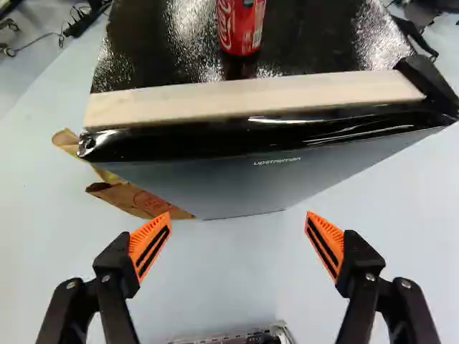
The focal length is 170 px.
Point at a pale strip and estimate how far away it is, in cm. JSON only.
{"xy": [188, 102], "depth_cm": 20.6}
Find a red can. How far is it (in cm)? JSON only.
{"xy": [239, 17], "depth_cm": 19.1}
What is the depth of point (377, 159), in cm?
31.4
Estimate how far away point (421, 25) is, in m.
1.27
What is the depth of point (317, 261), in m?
0.89
